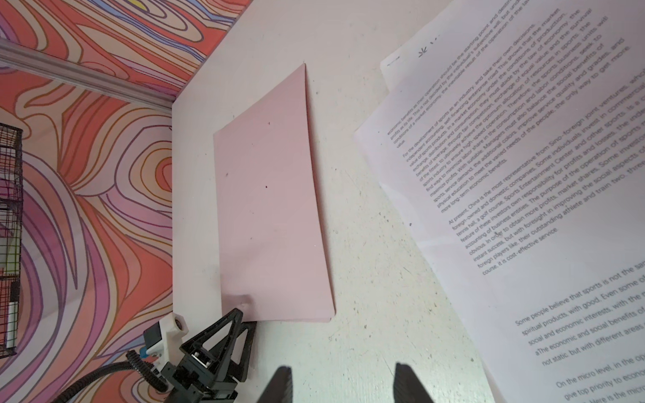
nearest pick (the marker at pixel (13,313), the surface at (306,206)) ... The surface at (306,206).
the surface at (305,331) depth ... 34.5cm.
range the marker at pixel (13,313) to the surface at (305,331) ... 50.8cm.
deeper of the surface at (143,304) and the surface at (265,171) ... The surface at (143,304).
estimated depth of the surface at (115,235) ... 71.1cm.
